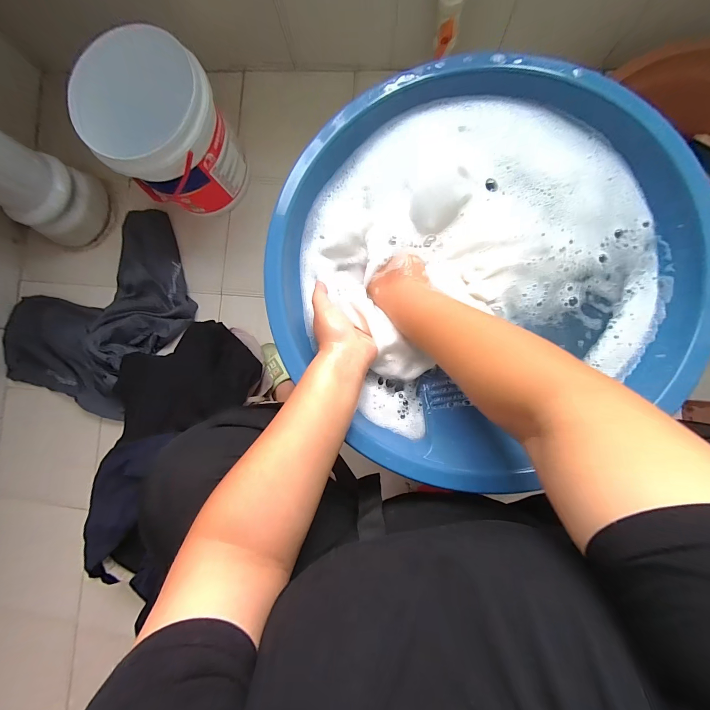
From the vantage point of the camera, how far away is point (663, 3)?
1.975 ft

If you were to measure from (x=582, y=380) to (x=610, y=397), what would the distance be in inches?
0.84

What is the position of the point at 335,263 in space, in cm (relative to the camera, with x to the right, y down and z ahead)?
(-2.6, -12.3, 41.8)

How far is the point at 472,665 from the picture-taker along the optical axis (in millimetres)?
162

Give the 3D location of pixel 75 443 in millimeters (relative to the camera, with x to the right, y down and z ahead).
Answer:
(-942, 299, 1052)

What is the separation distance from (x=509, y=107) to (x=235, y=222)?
0.681 m

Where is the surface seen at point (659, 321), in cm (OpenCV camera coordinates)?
(35.3, -3.9, 36.2)

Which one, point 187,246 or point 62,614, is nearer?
point 187,246

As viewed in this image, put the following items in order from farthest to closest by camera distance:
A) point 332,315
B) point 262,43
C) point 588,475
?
point 262,43
point 332,315
point 588,475

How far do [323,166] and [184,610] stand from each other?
1.492 ft

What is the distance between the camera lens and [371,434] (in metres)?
0.371

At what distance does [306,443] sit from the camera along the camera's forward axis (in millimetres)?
288

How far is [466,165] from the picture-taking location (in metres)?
0.390

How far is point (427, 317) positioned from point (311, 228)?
0.664 feet

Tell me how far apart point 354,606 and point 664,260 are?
482 mm

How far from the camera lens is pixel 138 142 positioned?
637 mm

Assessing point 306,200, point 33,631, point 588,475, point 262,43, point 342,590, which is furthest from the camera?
point 33,631

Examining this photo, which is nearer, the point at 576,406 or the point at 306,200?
the point at 576,406

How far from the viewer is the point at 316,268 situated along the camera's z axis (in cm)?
41.5

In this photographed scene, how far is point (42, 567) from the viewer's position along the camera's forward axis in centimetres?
99.3

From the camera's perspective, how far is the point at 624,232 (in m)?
0.376

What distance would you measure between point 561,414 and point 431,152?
348 mm

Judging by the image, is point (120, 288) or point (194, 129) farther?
point (120, 288)
